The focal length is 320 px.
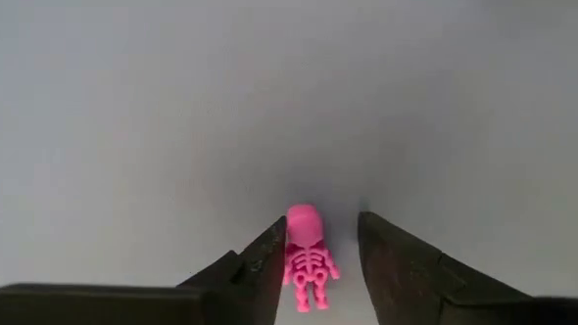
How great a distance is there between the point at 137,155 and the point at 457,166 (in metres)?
0.101

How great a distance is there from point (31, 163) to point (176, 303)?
0.110 meters

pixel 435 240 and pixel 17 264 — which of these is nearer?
pixel 435 240

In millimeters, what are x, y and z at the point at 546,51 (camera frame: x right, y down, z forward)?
(69, -30, 85)

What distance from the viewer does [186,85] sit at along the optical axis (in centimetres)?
9.8

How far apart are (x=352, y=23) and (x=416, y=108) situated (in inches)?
1.19

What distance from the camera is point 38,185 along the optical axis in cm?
11.2

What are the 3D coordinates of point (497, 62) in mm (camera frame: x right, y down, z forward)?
(57, -27, 87)

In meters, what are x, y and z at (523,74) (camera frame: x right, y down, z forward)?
(0.064, -0.024, 0.087)

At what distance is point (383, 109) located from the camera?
0.093 meters

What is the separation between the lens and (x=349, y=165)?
9.8 cm

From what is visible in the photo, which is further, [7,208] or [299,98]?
[7,208]

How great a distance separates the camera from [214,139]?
0.101 m

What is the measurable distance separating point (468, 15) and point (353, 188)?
0.057 meters

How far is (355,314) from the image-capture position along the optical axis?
10.8 centimetres

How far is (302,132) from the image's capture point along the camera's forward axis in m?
0.097

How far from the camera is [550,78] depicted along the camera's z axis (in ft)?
0.283

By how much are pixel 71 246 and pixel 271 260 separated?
9.0cm

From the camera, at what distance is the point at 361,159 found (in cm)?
9.7

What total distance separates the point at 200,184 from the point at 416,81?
0.074m

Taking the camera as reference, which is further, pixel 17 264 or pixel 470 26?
pixel 17 264
